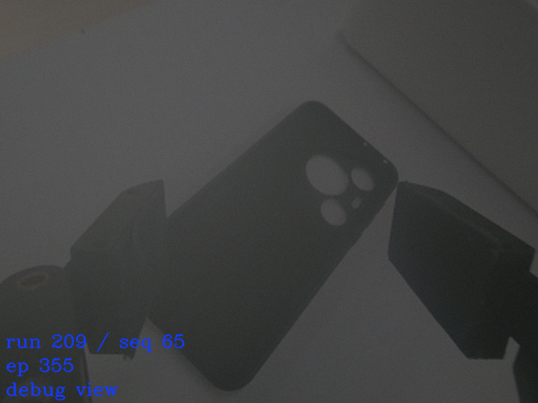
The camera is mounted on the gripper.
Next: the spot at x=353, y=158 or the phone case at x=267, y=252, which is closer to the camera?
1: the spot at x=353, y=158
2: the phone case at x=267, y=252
2
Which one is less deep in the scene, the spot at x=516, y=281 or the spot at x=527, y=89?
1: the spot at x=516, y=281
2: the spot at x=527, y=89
1
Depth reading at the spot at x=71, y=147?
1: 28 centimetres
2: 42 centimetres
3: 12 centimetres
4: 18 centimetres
4
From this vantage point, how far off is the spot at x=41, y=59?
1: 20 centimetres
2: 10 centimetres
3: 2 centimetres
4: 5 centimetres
1
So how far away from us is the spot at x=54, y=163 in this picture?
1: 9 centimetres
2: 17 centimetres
2
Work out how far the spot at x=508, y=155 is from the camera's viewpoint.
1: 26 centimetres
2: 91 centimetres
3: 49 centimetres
1
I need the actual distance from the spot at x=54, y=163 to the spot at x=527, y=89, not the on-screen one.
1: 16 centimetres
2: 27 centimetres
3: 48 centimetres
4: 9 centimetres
2
